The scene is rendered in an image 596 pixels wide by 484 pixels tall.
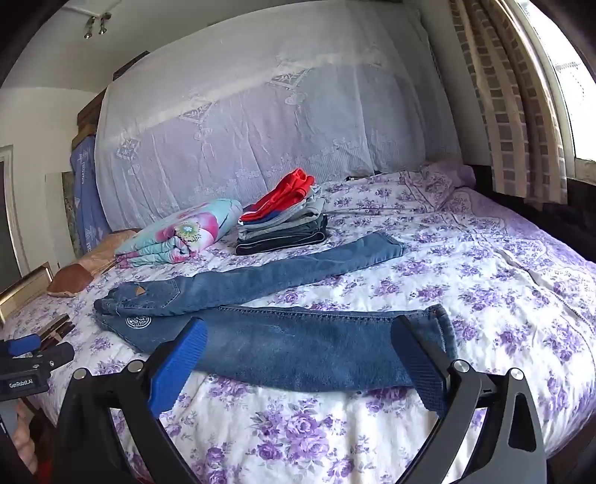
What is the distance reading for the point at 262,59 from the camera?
2.446 ft

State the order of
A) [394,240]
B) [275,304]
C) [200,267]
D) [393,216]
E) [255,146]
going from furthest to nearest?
[255,146] > [393,216] > [200,267] > [394,240] > [275,304]

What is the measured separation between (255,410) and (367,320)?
163 millimetres

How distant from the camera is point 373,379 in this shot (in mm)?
178

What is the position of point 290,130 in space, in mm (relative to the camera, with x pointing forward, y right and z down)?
(840, -36, -502)

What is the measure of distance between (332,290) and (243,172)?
76.6cm

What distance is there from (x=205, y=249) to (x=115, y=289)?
328 millimetres

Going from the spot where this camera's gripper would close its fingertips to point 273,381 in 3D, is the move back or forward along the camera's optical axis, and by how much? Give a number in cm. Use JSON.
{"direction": "forward", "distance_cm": 6.9}

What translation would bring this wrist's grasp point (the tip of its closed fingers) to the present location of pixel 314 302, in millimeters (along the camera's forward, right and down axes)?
(210, 21, 36)

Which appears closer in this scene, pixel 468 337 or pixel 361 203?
pixel 468 337

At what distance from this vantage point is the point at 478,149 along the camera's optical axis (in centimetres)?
64.6

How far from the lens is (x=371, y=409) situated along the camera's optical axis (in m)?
0.161

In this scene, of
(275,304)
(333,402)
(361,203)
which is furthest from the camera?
(361,203)

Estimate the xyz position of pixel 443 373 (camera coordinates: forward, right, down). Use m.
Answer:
(0.060, 0.050, 0.042)

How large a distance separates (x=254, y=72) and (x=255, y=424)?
1149 millimetres

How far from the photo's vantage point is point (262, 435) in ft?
0.478

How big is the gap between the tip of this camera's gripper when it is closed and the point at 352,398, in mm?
117

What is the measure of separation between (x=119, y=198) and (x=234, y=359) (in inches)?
49.54

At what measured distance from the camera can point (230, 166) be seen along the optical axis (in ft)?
3.054

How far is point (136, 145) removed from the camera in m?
0.864

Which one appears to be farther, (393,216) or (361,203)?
(361,203)

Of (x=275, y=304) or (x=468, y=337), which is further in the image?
(x=275, y=304)

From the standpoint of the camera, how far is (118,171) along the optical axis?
90.2cm

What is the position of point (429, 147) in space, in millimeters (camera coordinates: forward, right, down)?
(776, 544, -447)

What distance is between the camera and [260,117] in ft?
2.768

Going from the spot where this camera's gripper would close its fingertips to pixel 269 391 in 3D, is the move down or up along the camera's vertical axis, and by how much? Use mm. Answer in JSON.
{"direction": "down", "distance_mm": 97}

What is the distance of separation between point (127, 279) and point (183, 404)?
1.860 ft
